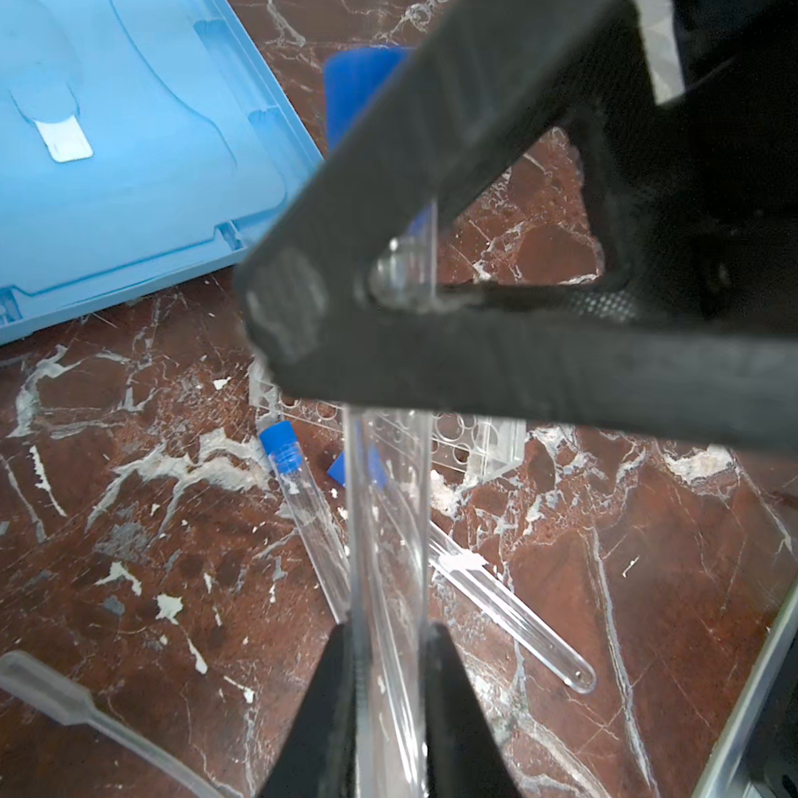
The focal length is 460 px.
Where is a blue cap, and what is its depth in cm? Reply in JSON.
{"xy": [279, 439], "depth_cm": 21.7}
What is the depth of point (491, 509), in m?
0.246
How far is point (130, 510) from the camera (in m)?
0.195
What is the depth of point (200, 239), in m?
0.245
